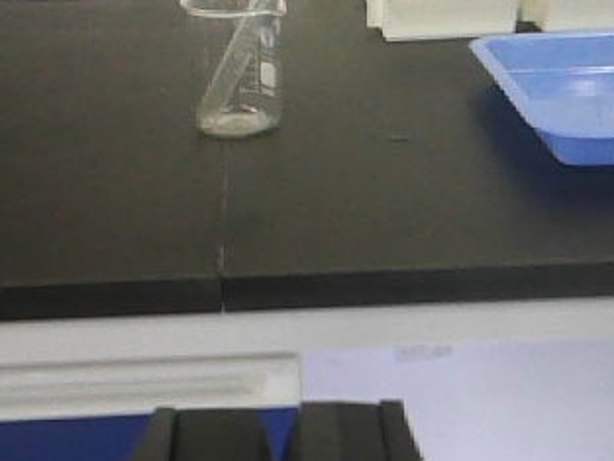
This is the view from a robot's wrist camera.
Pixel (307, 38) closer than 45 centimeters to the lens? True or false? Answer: False
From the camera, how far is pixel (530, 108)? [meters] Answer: Somewhere near 0.682 meters.
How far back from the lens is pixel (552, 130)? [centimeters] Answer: The depth is 64.5 centimeters.
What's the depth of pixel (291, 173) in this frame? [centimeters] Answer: 66.5 centimeters or so.
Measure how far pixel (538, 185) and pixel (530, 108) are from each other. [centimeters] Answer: That's roughly 7.1 centimeters.
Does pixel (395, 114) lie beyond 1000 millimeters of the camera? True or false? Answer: False
